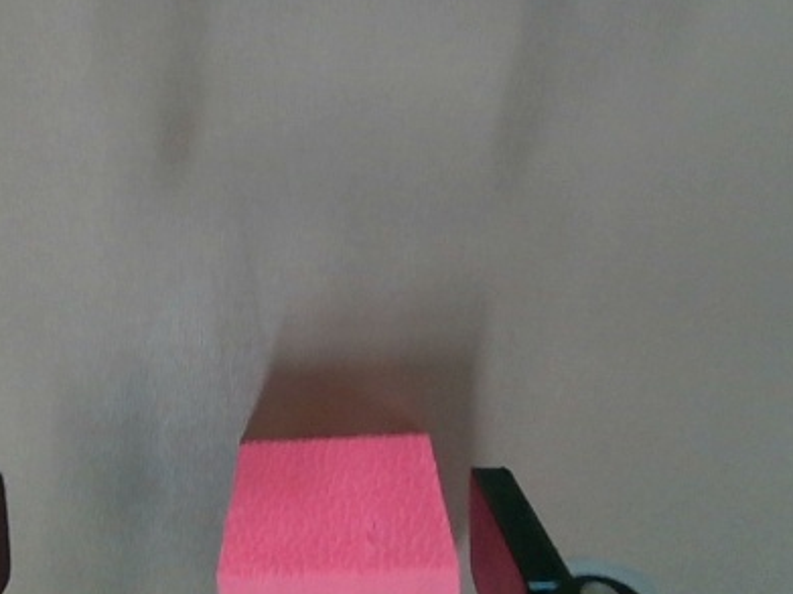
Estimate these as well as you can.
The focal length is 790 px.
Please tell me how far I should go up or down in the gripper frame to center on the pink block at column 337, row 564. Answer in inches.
The gripper should go 1.2 in down.
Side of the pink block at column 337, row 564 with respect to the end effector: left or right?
Right, that's it.
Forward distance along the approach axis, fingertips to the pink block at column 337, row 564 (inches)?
Around 0.8 in to go.
